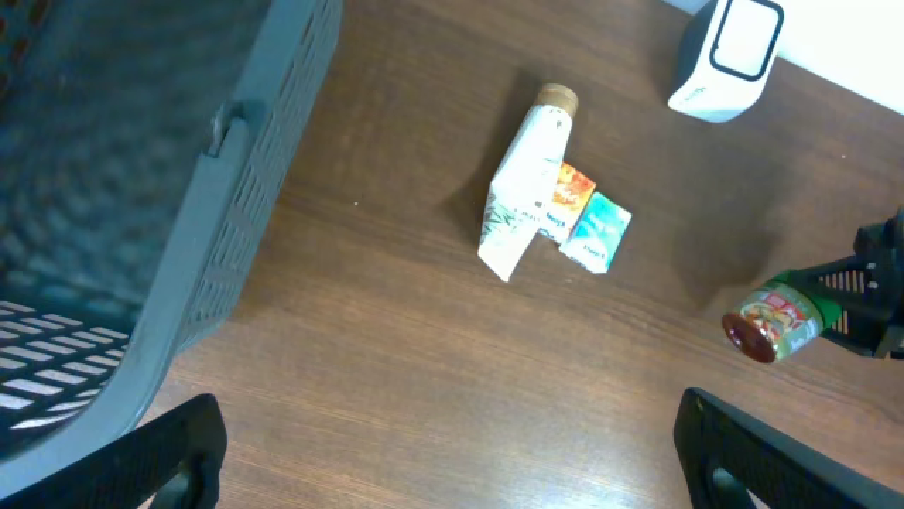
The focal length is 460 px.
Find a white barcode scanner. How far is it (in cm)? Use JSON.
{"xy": [729, 43], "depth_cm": 51.1}
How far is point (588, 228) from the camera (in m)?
0.490
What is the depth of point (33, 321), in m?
0.355
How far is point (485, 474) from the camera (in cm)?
46.3
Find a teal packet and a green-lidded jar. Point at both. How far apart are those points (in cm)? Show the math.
Teal packet: at (591, 245), depth ≈ 48.8 cm
Green-lidded jar: at (780, 317), depth ≈ 43.6 cm
Difference in the image plane ≈ 18.1 cm
Depth difference = 48.8 - 43.6 = 5.2 cm
Straight-line distance = √(difference in the image plane² + depth difference²) = √(18.1² + 5.2²) = 18.8 cm
